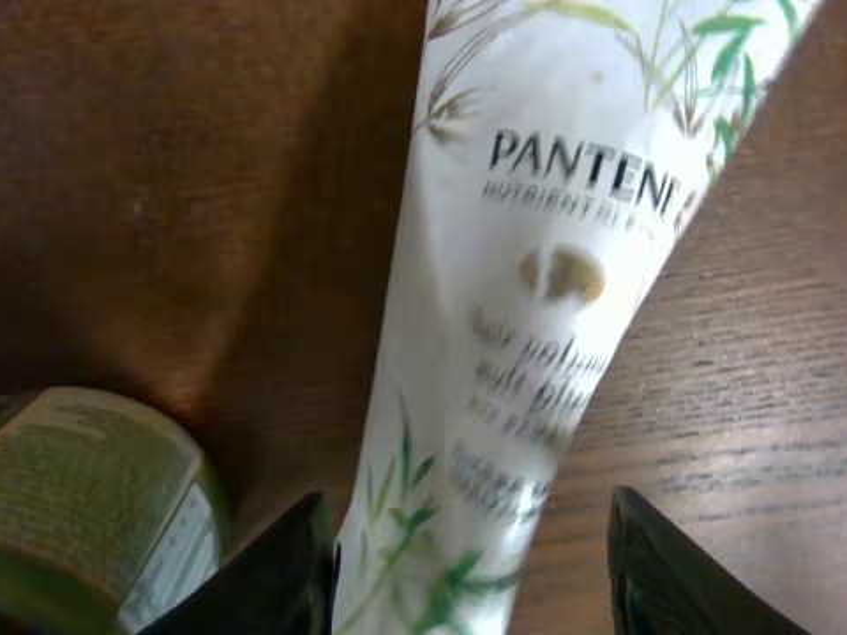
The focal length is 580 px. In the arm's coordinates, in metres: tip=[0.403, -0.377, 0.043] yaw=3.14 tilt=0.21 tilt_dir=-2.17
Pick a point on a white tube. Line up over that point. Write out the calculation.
White tube: at (588, 97)
Where the gripper would land: (470, 521)
Error right in the picture ≈ 0.017 m
Error up in the picture ≈ 0.067 m
Picture right, in the arm's axes = (cos(yaw), sin(yaw)) = (cos(3.14), sin(3.14)) = (-1.000, 0.002)
Picture up, in the arm's axes = (-sin(yaw), cos(yaw)) = (-0.002, -1.000)
Move = error right × picture right + error up × picture up = 0.017 × (-1.000, 0.002) + 0.067 × (-0.002, -1.000) = (-0.017, -0.067) m
Goal = tip + move = (0.403, -0.377) + (-0.017, -0.067) = (0.386, -0.444) m
Length of the move = √((-0.017)² + (-0.067)²) = 0.069 m
Lined up before moving (within 0.02 m)? 0.069 ≥ 0.02, so no
